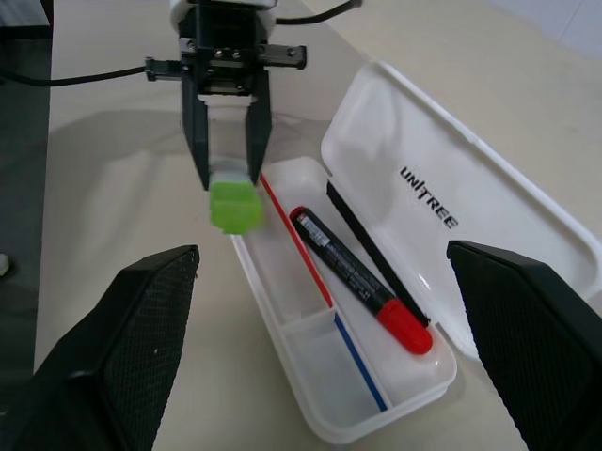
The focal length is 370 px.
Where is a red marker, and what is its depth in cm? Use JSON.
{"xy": [389, 310], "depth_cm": 21.3}
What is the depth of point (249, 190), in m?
0.180
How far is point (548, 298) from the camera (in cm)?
6.5
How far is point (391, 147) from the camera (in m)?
0.246
